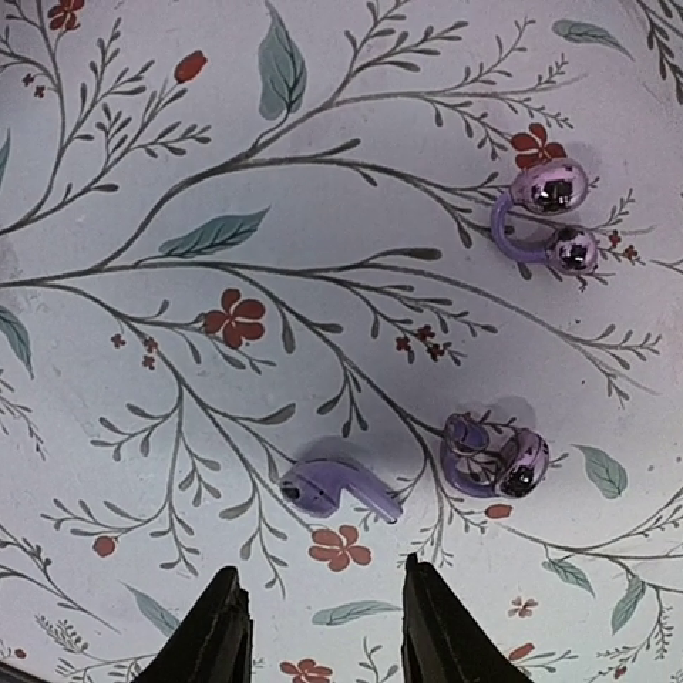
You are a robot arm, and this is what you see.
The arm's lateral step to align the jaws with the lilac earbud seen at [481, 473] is 1.7 inches right.
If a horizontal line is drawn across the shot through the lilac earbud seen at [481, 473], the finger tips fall below it.
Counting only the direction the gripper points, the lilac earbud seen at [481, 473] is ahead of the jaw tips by 1.4 inches.
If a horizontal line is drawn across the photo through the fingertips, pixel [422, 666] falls below it.
